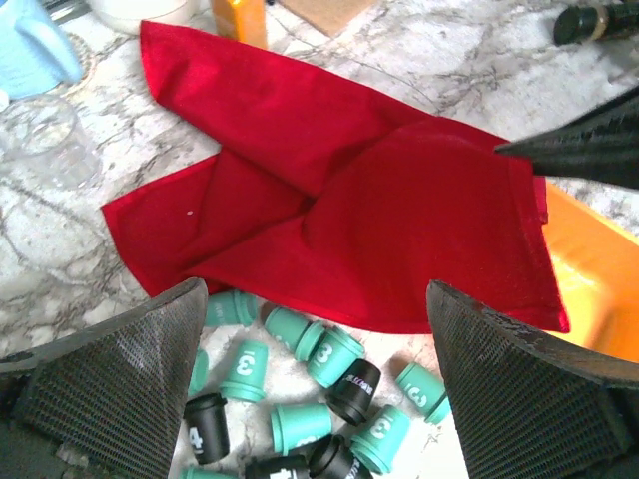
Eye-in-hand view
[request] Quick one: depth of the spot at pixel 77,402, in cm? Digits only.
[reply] 7.2
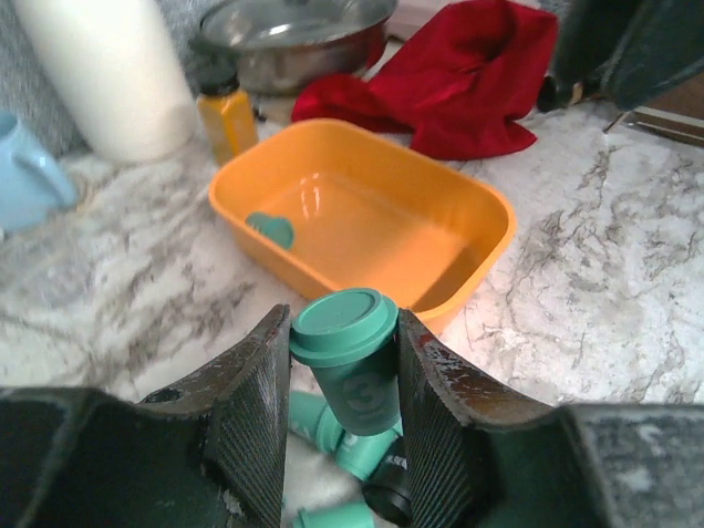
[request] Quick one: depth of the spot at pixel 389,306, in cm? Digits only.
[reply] 13.8
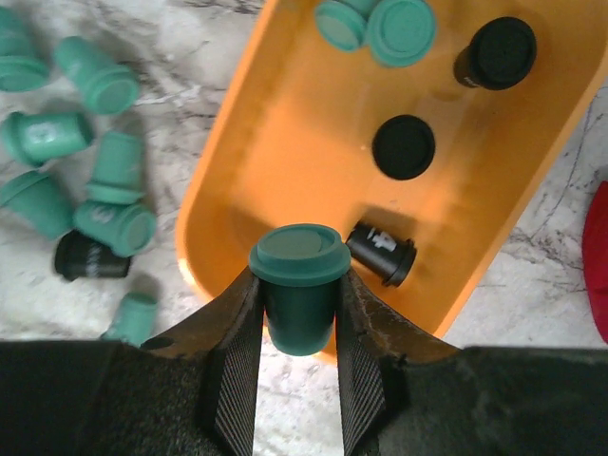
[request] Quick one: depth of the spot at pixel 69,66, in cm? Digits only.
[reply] 22.1
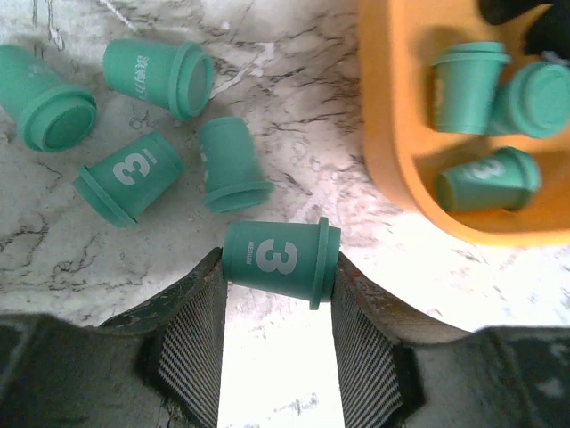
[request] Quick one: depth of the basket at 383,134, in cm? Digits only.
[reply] 15.1
